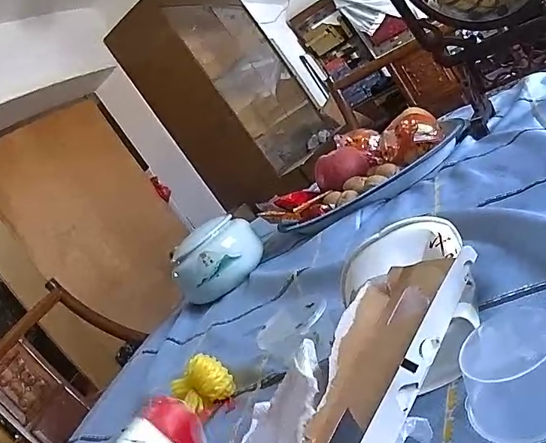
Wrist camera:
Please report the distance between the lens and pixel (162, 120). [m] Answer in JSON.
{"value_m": 2.706}
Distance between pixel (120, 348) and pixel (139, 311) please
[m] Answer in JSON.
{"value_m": 0.278}
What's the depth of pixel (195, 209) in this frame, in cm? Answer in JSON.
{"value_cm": 285.3}
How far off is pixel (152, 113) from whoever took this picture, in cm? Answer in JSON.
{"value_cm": 271.6}
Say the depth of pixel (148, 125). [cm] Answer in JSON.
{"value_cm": 275.0}
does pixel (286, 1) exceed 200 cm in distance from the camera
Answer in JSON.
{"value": true}
